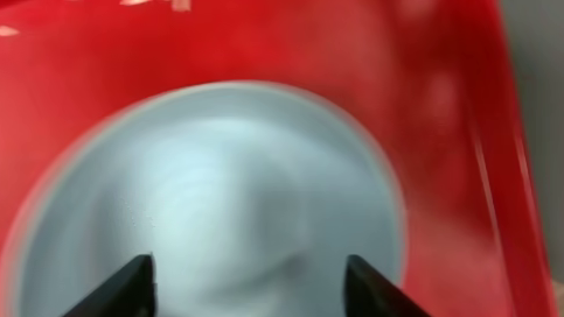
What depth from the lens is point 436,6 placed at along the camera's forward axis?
17.6cm

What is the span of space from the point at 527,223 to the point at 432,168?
0.06m

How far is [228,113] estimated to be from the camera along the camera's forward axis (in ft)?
0.47

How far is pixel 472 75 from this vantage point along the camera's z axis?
18.5 centimetres

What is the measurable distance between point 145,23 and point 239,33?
0.04 m

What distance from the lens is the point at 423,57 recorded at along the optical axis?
179mm

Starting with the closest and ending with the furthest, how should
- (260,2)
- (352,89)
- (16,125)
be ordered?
(16,125) < (260,2) < (352,89)

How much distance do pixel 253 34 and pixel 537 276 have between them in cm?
19.5

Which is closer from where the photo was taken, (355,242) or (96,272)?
(96,272)

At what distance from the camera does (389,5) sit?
0.549ft

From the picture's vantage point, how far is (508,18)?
0.18 meters

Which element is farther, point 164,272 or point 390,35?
point 390,35

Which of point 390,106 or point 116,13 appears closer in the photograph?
point 116,13

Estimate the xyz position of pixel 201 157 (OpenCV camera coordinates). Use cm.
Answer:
(-3.1, 0.0, 14.5)

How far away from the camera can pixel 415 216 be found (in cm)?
19.5

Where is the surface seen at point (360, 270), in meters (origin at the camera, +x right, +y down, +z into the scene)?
(0.017, 0.025, 0.085)

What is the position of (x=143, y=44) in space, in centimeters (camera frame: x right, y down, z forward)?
(-5.1, -4.2, 13.5)

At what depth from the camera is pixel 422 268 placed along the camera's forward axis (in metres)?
0.20

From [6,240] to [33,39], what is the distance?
7.4 centimetres

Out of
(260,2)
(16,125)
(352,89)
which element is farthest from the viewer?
(352,89)

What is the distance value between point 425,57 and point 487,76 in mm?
30

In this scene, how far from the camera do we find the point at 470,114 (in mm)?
193

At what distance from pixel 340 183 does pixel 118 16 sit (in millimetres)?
107
